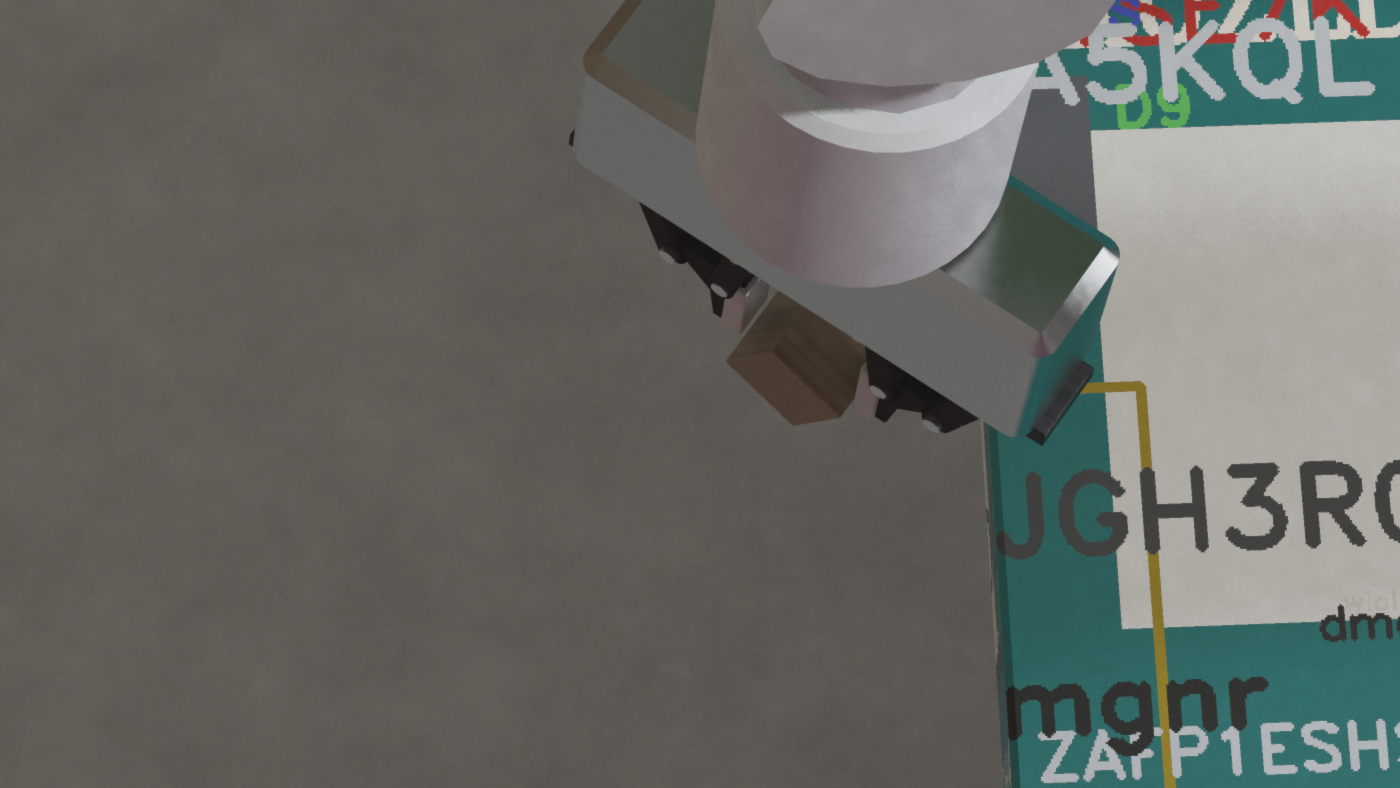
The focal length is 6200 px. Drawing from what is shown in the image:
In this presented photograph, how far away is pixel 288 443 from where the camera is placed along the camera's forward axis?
246.7cm

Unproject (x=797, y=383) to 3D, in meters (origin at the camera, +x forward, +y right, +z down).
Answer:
(1.474, 0.023, -0.002)

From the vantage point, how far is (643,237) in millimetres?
2501

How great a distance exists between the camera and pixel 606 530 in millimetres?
2456

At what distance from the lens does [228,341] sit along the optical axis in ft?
8.144

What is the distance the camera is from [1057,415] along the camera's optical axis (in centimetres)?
141.9

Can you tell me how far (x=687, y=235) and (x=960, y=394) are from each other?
0.094 meters

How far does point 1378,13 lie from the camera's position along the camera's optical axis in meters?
1.616

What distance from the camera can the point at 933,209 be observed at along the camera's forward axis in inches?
52.59

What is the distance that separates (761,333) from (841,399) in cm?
2.6

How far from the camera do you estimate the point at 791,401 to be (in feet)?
4.870

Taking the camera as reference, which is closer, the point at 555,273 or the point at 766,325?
the point at 766,325

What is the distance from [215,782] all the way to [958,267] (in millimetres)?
1087

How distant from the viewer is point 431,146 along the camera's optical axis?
2513mm

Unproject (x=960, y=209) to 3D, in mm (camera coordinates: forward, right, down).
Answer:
(1344, 56, -40)

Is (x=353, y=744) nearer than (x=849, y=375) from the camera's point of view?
No

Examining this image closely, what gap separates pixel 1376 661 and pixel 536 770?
90.2 centimetres

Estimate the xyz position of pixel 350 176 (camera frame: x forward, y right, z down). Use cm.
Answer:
(250.8, -14.1, -8.8)

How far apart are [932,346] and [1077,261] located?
4.2cm

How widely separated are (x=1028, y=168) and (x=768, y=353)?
6.07 inches
